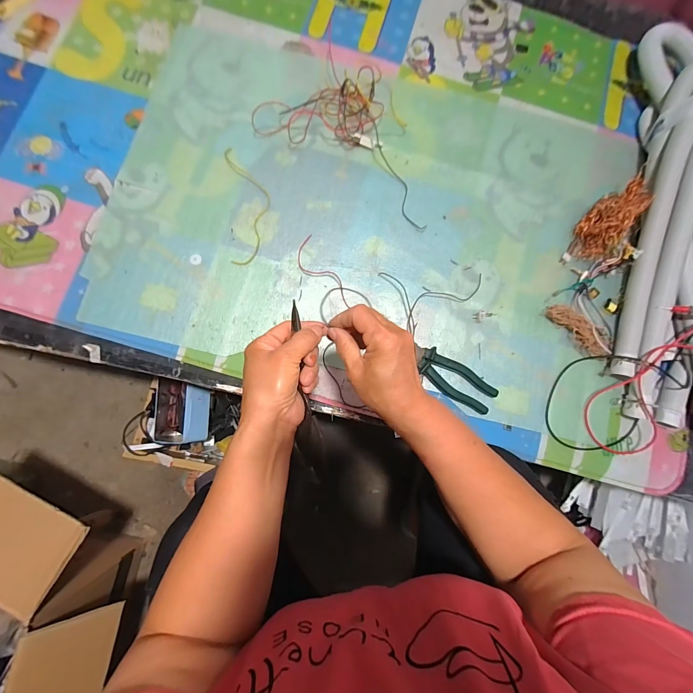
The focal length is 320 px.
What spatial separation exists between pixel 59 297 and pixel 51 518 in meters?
0.34

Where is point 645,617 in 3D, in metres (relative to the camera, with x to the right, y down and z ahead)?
(0.192, 0.175, 0.206)

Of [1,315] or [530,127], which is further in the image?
[530,127]

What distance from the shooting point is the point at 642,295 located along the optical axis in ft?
1.72

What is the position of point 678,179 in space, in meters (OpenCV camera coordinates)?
(0.529, -0.266, 0.511)

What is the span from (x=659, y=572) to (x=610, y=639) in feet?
2.61

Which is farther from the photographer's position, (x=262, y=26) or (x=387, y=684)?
(x=262, y=26)

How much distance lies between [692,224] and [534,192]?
0.23 m

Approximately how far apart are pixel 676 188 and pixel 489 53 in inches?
16.35

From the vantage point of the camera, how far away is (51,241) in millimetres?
535

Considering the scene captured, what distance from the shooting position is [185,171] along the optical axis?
1.847ft

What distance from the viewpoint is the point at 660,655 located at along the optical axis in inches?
7.24

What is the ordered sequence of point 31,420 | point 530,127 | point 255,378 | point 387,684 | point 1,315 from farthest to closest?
point 31,420 > point 530,127 > point 1,315 > point 255,378 > point 387,684

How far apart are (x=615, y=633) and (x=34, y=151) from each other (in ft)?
3.09

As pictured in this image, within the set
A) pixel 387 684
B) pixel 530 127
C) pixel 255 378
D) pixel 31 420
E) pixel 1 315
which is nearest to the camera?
pixel 387 684

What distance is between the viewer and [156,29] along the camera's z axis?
59.9 cm

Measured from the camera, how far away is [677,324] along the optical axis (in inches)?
20.62

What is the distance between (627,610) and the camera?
21.2cm

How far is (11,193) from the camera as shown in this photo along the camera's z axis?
54.0 centimetres

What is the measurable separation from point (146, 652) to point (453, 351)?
0.49m

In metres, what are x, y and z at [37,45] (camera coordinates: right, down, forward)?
(-0.562, -0.548, 0.583)

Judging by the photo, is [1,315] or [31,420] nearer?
[1,315]

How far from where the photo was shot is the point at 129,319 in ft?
1.72
